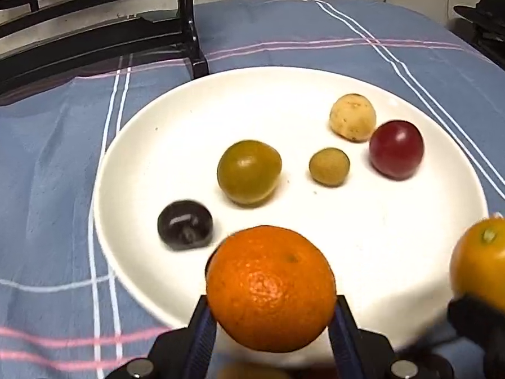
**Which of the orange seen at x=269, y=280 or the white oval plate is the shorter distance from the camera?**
the orange

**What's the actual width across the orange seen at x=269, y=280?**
41 mm

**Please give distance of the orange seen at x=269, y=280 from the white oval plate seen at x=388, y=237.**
137 mm

